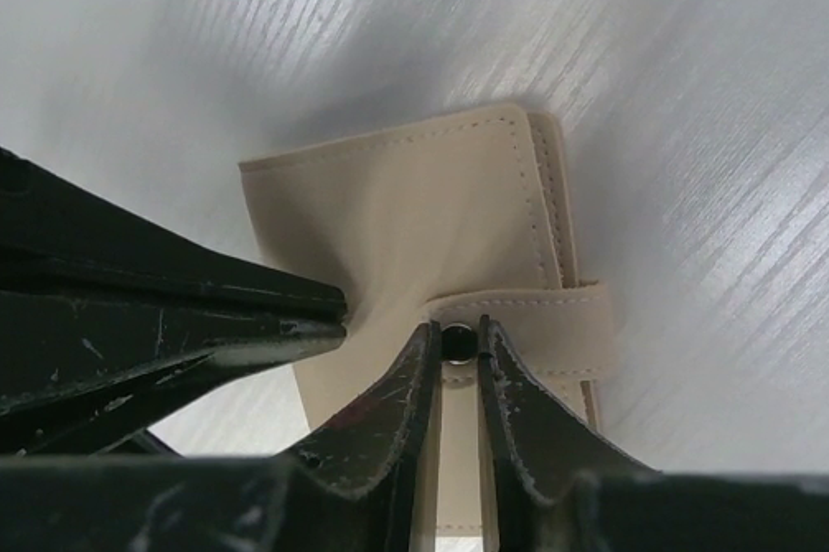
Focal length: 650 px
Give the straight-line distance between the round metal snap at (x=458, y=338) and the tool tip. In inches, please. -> 0.7 in
